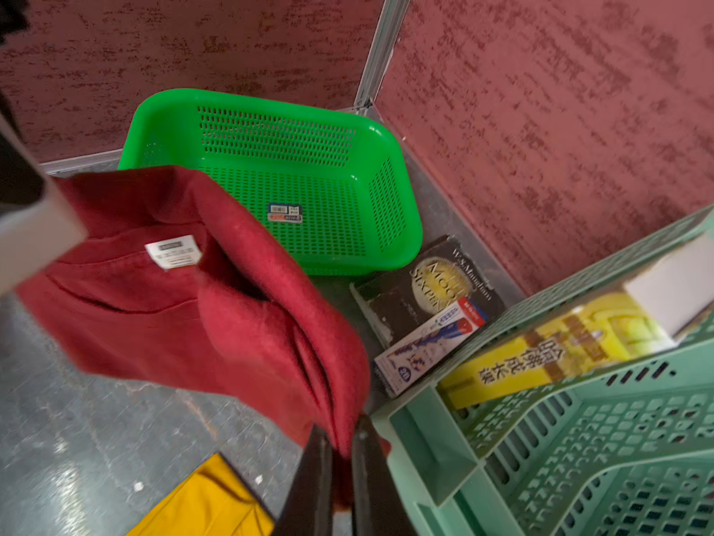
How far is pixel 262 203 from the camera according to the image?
482 millimetres

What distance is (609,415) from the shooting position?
16.59 inches

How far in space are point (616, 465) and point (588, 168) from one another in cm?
34.5

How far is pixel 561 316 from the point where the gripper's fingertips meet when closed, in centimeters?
21.2

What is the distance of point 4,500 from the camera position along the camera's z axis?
25.4cm

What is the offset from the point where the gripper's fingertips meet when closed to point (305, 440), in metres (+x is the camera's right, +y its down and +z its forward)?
(-0.018, 0.021, 0.036)

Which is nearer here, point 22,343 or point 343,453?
point 343,453

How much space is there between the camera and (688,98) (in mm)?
349

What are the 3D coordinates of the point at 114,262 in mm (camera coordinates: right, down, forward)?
(-124, -3, 145)

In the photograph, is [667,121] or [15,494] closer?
[15,494]

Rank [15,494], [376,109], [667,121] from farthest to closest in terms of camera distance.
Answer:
[376,109]
[667,121]
[15,494]

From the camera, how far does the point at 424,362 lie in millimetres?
398

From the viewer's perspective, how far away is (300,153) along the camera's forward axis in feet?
1.70

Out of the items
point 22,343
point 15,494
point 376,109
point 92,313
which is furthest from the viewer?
point 376,109

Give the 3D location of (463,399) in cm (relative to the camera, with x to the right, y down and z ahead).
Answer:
(12.0, 14.0, 35.5)

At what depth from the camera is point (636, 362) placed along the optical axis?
210mm

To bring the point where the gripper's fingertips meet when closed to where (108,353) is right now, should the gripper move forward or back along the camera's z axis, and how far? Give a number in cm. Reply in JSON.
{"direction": "forward", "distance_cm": 9.6}

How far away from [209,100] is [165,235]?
1.225 ft

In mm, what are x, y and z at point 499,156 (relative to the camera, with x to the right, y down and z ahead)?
(245, -181, 536)

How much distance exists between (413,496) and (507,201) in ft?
1.50

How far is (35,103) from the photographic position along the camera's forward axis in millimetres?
389

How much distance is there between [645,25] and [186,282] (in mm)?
530

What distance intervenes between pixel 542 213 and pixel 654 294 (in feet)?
1.13

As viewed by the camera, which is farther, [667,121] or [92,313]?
[667,121]

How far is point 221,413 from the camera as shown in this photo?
1.099 ft

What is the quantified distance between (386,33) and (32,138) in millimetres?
631

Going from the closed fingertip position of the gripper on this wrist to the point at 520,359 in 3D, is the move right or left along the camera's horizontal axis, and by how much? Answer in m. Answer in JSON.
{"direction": "right", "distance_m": 0.148}
